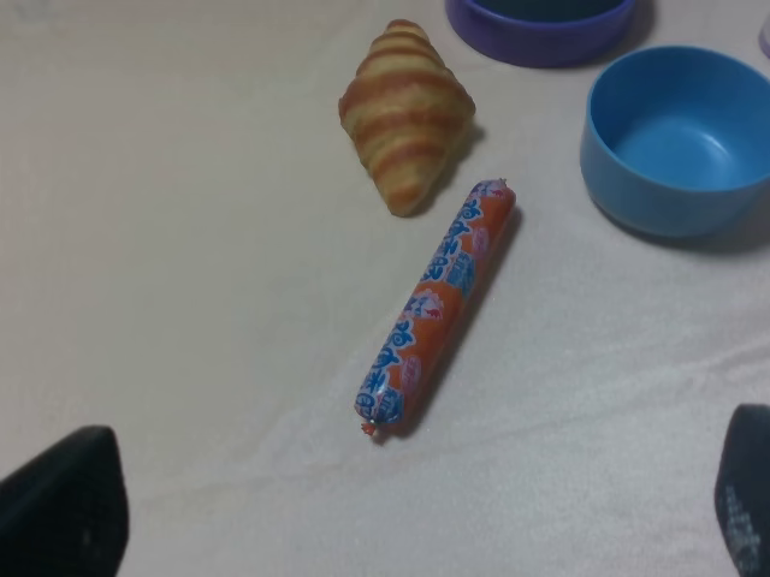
Q: In the camera's view, which way would the purple lid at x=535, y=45 need to slide to line up with the sausage: left or right?
A: left
Q: Would cropping away the left half of this picture keep the purple lid in view?
A: yes
